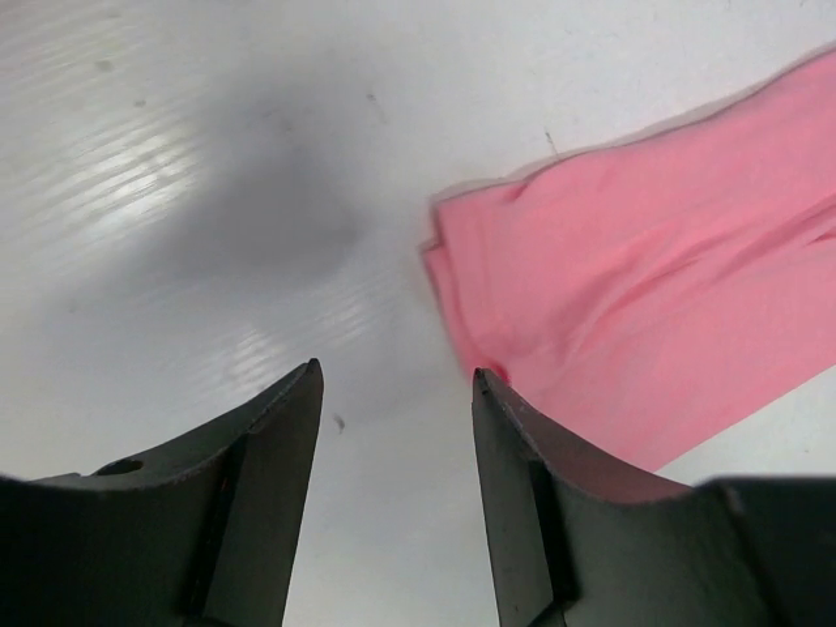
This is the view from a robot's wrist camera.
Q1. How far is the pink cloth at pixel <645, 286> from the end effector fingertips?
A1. Around 19 centimetres, I'd say.

